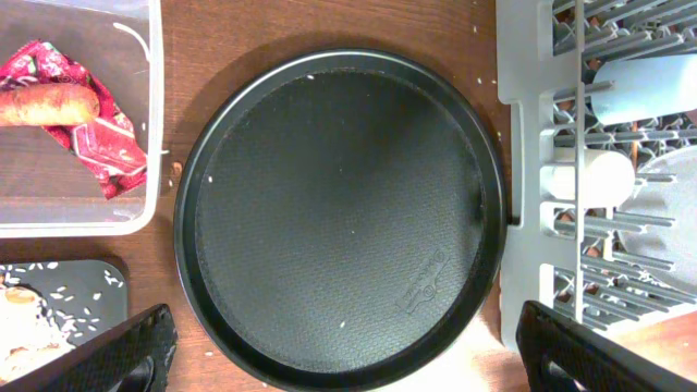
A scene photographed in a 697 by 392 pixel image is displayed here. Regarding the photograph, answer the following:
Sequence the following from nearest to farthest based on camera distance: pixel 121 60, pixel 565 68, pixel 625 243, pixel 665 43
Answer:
1. pixel 121 60
2. pixel 565 68
3. pixel 665 43
4. pixel 625 243

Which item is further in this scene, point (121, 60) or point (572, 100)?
point (572, 100)

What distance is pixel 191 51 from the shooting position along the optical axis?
32.0cm

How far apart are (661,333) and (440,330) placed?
430 mm

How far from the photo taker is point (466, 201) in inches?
16.73

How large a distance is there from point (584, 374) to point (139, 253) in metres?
0.342

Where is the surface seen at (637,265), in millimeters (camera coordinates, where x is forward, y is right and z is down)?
(487, 402, 95)

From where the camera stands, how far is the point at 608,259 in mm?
473

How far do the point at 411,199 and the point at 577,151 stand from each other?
0.171m

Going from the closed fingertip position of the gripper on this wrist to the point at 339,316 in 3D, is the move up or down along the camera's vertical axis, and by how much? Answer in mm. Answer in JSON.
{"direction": "down", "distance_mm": 96}

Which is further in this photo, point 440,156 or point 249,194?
point 440,156

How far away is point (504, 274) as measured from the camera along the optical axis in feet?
1.459

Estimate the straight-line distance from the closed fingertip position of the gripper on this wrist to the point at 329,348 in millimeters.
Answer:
315

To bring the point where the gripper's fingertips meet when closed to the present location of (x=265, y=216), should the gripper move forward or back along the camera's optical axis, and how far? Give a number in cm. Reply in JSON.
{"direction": "forward", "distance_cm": 25.4}

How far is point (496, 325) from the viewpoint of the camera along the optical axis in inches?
18.02

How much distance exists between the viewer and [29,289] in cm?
28.9

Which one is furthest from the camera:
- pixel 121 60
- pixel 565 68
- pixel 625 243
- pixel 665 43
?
pixel 625 243

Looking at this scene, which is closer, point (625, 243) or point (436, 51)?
point (436, 51)

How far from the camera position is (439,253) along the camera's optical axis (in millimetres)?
417

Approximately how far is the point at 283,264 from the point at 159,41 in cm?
22.0

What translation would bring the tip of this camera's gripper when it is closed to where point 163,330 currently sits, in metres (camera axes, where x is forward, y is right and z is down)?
(-0.006, -0.046, 0.000)

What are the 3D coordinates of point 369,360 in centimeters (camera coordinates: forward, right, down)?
(39.8, 2.3, 18.5)

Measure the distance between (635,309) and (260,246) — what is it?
0.464m

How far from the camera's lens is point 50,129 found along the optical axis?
0.924 feet

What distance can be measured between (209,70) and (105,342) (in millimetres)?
305

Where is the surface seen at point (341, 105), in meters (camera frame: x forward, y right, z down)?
(0.366, -0.008, -0.095)

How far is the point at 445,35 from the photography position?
1.326 ft
